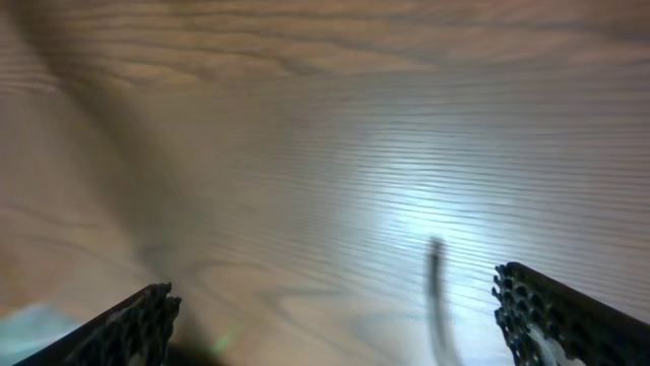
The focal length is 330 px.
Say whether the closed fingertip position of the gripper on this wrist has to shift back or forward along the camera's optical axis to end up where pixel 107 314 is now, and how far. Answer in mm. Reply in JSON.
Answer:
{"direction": "back", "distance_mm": 22}

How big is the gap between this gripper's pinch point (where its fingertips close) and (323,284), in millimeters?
206

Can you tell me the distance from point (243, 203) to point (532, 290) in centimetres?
25.3

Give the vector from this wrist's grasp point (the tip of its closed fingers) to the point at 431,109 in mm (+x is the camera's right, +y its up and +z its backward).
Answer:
(65, 77, -100)

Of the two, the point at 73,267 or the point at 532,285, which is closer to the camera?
the point at 532,285

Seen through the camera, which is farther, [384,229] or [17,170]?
[17,170]

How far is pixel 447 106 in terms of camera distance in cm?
19.0

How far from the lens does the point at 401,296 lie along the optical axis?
25.9cm

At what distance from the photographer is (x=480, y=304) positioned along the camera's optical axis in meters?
0.230

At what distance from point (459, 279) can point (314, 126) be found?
0.148 m

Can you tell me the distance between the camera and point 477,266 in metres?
0.220

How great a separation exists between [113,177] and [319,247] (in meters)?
0.271

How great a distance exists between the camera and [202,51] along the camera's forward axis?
0.835 ft

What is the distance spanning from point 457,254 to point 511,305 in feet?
0.478

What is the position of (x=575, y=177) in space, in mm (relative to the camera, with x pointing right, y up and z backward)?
(136, 2, -175)

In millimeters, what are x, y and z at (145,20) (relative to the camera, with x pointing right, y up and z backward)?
(-145, 132, -269)

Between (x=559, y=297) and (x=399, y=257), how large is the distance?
0.578 ft

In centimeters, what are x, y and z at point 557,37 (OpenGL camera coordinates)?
(11.3, 6.9, -15.6)

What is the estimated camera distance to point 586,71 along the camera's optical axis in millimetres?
156

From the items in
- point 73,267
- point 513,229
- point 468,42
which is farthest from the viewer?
point 73,267

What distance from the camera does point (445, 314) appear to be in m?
0.246

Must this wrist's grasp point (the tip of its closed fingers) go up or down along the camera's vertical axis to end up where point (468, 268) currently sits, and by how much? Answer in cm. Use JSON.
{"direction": "down", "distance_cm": 2.5}

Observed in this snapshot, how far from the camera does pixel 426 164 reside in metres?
0.209

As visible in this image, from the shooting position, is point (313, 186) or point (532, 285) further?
point (313, 186)

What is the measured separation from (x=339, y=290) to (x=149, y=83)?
9.84 inches

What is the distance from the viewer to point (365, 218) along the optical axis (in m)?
0.246

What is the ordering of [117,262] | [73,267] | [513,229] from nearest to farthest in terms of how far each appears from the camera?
[513,229] → [117,262] → [73,267]
